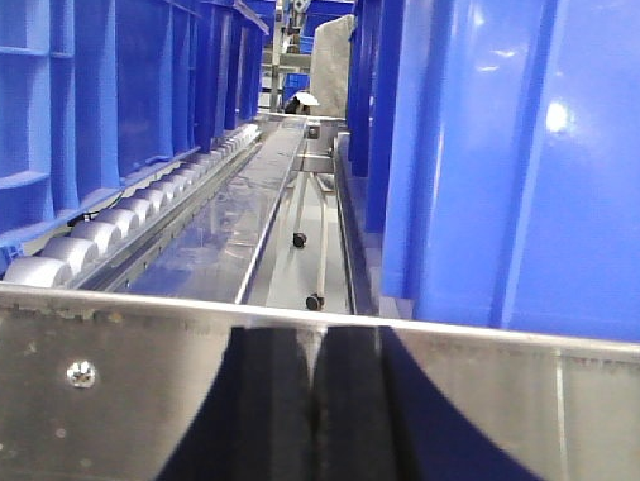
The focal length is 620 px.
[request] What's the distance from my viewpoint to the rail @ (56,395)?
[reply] The depth is 0.211 m.
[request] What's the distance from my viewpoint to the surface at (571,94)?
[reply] The depth is 0.196 m.
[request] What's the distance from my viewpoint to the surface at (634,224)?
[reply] The depth is 0.207 m.
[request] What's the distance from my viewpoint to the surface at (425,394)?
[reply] The depth is 0.091 m.
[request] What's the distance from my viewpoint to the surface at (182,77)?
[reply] The depth is 0.544 m.
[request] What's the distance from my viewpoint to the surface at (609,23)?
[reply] The depth is 0.189 m.
